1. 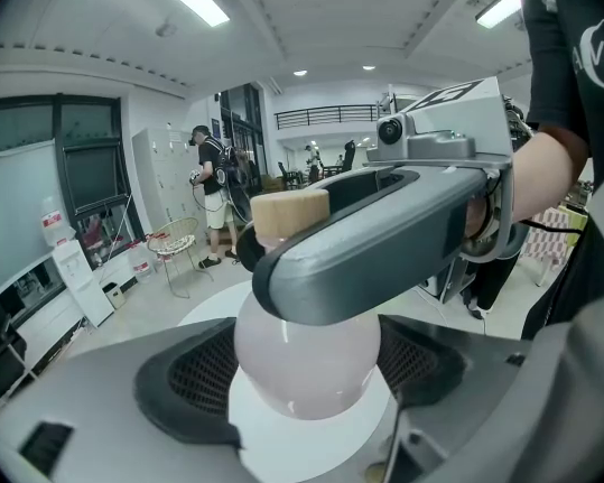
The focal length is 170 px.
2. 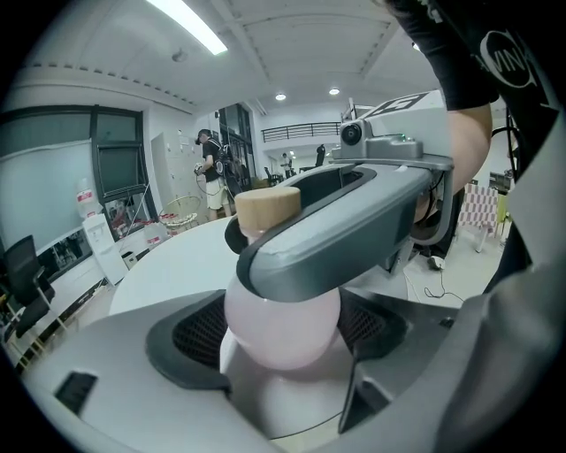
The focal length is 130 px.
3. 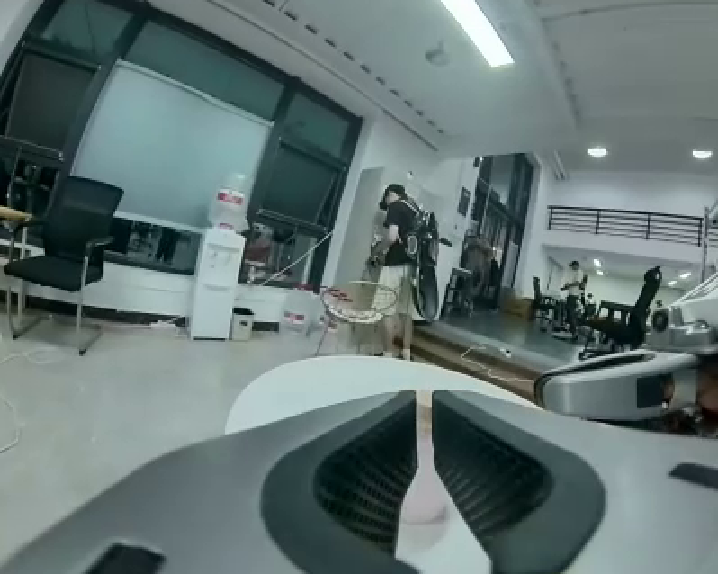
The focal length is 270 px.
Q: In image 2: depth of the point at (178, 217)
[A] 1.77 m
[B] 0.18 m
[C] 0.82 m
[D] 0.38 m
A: [A] 1.77 m
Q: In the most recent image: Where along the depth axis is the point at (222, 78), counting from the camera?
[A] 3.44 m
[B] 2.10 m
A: [B] 2.10 m
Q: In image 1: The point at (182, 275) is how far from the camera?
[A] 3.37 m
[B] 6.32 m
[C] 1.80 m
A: [C] 1.80 m
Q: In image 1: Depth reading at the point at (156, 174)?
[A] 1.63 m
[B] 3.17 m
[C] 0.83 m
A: [A] 1.63 m
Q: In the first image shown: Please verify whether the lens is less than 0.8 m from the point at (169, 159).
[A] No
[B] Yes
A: [A] No
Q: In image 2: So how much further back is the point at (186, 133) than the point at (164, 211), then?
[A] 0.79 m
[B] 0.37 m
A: [B] 0.37 m
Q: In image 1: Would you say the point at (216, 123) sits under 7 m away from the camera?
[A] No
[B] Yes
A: [B] Yes
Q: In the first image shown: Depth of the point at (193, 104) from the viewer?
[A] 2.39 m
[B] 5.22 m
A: [A] 2.39 m
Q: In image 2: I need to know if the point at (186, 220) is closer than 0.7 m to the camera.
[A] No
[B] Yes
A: [A] No
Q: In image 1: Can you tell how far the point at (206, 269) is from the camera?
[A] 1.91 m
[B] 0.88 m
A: [A] 1.91 m
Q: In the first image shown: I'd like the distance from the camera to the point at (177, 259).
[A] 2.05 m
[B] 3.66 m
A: [A] 2.05 m
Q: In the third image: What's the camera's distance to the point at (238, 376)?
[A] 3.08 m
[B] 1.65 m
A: [B] 1.65 m
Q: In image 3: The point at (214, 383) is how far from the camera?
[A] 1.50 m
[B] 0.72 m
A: [A] 1.50 m
